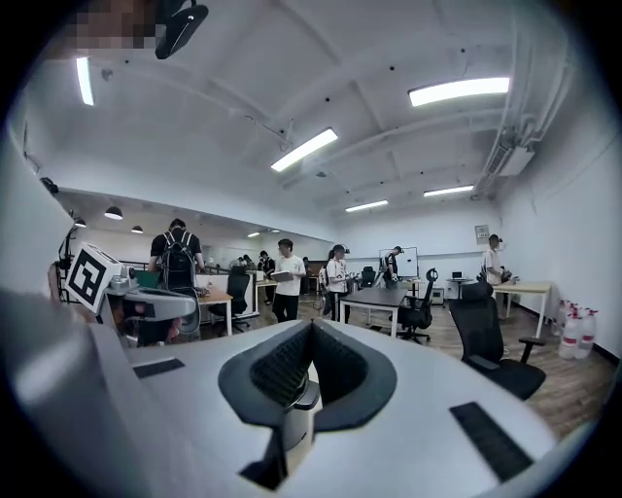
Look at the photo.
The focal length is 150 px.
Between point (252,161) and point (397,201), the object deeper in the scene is point (397,201).
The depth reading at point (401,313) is 1.90m.
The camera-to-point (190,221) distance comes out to 5.05m.
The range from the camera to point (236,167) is 2.99m.
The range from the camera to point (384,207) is 4.67m.
